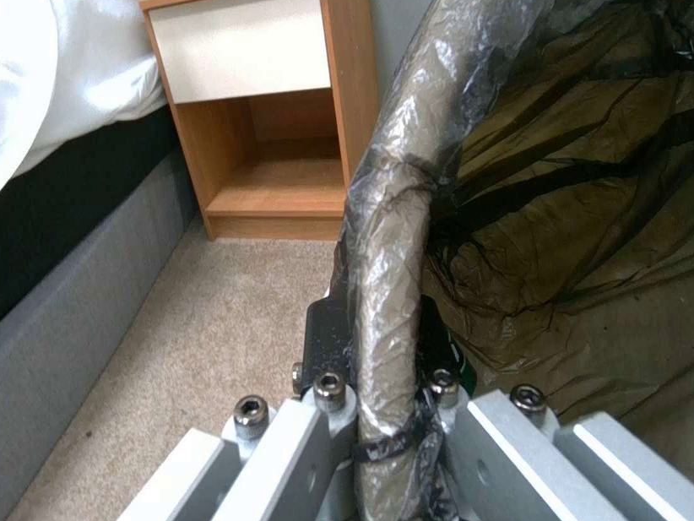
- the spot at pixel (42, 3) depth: 0.550 m
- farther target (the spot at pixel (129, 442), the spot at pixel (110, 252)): the spot at pixel (110, 252)
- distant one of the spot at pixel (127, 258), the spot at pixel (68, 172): the spot at pixel (127, 258)
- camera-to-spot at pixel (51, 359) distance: 0.604 m
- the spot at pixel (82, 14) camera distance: 0.618 m
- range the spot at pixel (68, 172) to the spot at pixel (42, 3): 0.187 m
